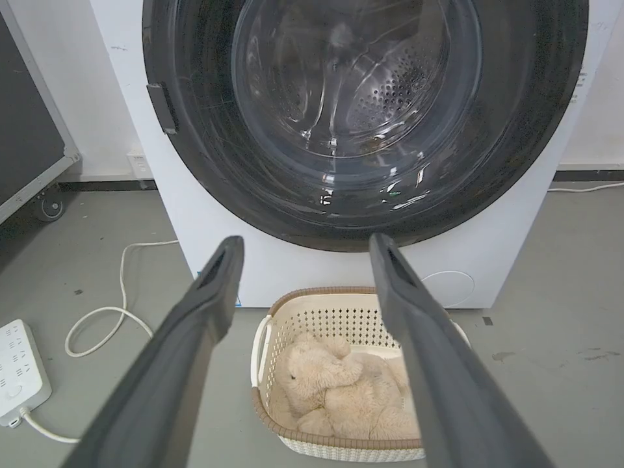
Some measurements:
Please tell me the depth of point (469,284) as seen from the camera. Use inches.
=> Approximately 23.9 in.
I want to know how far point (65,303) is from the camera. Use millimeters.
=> It's roughly 786 mm from the lens.
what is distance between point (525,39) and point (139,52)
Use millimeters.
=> My estimate is 438 mm.
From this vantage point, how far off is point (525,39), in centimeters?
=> About 31.7 cm from the camera.
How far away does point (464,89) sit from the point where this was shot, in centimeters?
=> Approximately 40.3 cm.
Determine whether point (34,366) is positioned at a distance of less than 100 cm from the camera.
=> Yes
